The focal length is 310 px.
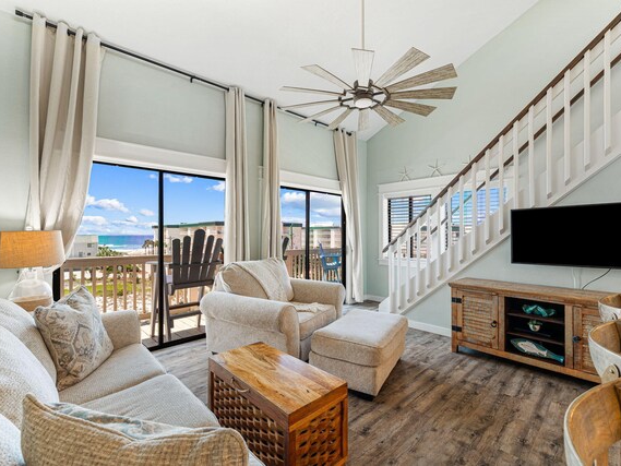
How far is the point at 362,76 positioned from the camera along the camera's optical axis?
2.09 metres

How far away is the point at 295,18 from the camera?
305cm

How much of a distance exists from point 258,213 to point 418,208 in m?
2.63

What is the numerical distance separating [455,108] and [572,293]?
296cm

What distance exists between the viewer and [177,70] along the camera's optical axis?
323 centimetres

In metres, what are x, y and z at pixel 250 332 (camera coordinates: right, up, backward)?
(-0.51, -0.85, -2.61)

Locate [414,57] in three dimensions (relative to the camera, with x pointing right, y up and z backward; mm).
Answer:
(632, 1071, -1863)

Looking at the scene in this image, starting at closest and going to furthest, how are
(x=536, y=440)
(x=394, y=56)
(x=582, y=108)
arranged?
(x=536, y=440) < (x=582, y=108) < (x=394, y=56)

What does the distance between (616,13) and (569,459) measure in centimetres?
492

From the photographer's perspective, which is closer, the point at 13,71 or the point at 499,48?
the point at 13,71

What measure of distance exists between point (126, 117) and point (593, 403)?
357 cm

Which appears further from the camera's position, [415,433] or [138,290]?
[138,290]

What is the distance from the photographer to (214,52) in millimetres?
3170

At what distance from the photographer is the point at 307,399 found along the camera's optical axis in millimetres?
1403

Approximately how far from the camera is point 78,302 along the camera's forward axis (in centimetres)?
179

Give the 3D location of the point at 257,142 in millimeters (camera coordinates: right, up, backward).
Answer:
(-693, 1174, -3966)

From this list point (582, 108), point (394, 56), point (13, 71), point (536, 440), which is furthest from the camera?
point (394, 56)

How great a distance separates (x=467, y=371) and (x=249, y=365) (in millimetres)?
2020

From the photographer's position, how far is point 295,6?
2.92 m

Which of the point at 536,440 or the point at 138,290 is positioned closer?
the point at 536,440

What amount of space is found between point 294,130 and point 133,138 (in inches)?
86.4

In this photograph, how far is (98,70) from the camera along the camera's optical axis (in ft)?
8.75

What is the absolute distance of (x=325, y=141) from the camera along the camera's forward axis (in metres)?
4.96
